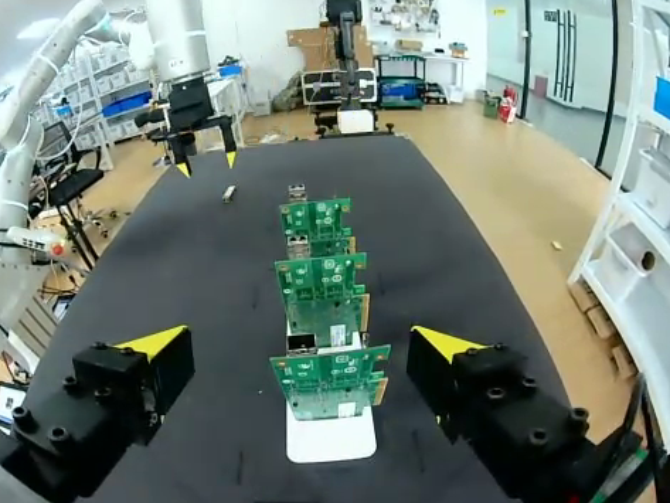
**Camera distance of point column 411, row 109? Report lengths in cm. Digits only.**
347.6

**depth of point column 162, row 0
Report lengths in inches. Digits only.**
11.3

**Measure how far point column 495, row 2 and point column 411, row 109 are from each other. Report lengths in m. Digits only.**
2.381

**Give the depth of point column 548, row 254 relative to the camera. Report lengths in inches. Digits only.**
55.1

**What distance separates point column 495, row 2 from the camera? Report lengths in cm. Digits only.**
273.8

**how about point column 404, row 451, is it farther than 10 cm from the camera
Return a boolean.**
true

